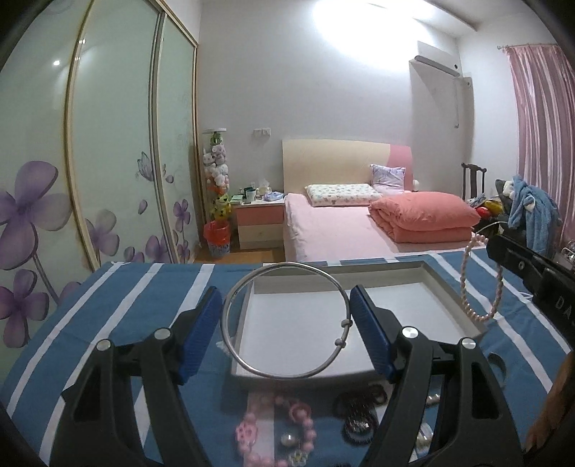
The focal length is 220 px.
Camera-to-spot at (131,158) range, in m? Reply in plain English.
It's 0.99 meters away.

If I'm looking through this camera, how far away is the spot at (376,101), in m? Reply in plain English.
About 1.96 meters from the camera.

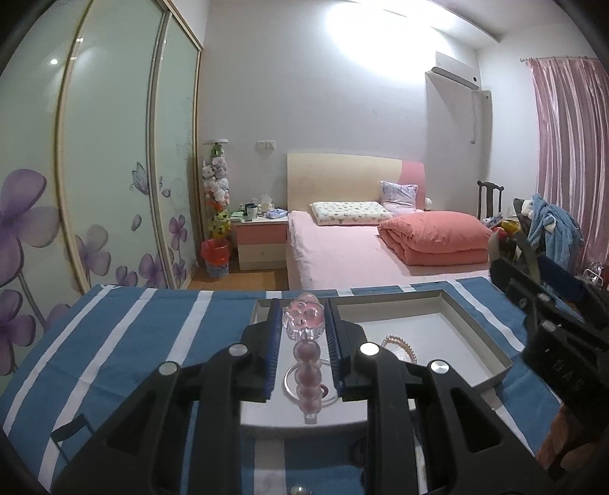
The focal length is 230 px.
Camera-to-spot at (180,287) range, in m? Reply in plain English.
It's 1.65 meters away.

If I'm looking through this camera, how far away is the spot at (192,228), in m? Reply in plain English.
About 1.99 meters from the camera.

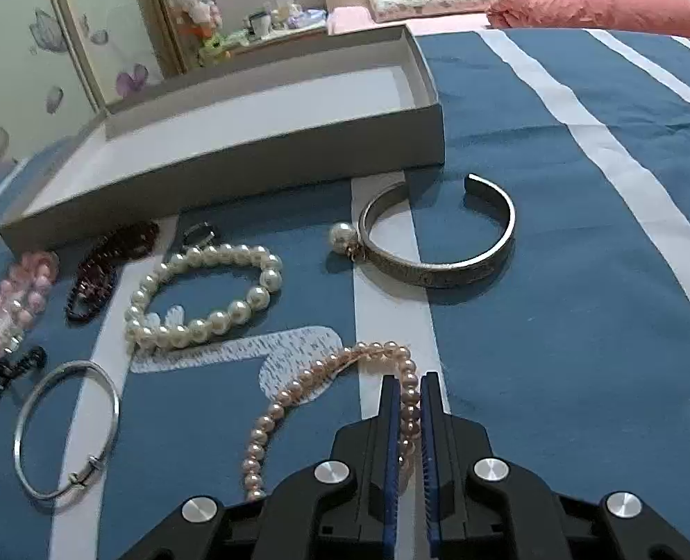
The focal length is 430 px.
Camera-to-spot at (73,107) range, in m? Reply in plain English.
It's 1.26 meters away.

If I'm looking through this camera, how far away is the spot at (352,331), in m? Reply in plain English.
About 0.16 meters from the camera.

